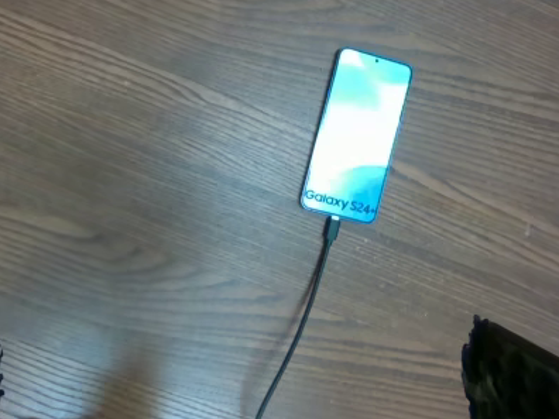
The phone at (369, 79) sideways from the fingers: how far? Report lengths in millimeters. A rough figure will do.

Right by 142 millimeters

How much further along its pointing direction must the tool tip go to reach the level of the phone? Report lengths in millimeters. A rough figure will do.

362 millimeters

